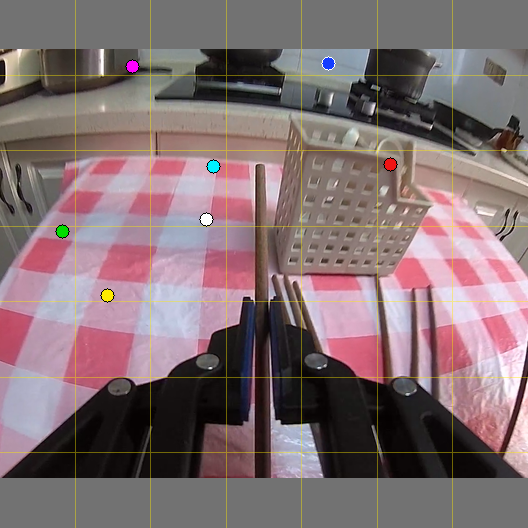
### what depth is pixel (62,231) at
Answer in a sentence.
Pixel (62,231) sits about 298 mm away.

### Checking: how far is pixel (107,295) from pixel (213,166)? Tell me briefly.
About 308 mm, straight-line.

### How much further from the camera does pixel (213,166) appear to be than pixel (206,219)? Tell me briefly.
About 114 mm.

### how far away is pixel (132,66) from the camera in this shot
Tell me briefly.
Estimated at 627 mm.

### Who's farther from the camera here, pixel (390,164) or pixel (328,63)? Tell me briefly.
Pixel (328,63), I'd say.

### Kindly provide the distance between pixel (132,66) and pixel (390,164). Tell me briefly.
Best guess: 812 mm.

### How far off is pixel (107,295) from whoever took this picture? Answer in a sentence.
That's 246 mm.

